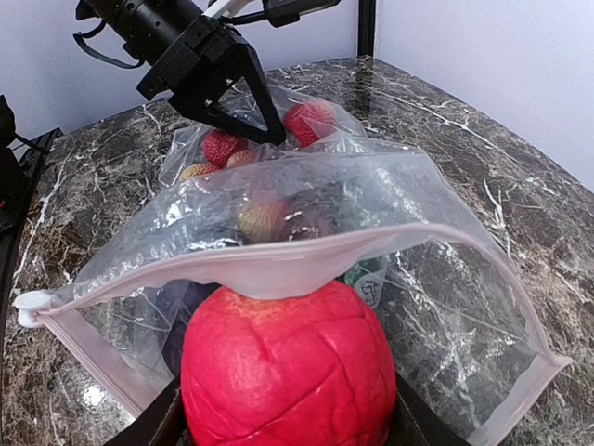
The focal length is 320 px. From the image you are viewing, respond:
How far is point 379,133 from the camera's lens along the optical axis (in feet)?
1.296

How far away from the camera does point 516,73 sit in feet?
1.246

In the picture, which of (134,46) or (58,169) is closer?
(134,46)

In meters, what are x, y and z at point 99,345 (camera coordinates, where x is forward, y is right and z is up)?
(0.100, -0.071, -0.046)

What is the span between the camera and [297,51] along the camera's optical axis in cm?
64.3

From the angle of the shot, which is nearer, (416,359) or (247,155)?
(416,359)

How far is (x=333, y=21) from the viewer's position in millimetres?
631

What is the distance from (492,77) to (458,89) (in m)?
0.083

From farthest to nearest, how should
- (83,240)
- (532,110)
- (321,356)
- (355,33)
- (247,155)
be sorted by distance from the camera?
(355,33) → (532,110) → (83,240) → (247,155) → (321,356)

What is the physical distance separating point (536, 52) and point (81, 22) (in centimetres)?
75.8

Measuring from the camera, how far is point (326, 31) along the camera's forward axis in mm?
641

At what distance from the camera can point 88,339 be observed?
0.317 feet

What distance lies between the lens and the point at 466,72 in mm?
472

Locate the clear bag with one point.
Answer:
(306, 214)

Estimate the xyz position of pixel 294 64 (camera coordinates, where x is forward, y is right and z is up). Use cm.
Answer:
(66.0, 1.4, 36.0)

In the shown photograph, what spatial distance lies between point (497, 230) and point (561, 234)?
0.301 ft

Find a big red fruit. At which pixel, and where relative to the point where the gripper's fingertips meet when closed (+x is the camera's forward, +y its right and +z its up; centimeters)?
(288, 362), offset (-3.2, 0.0, 2.3)

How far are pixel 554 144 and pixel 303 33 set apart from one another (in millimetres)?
548

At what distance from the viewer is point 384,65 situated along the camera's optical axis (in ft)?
1.979
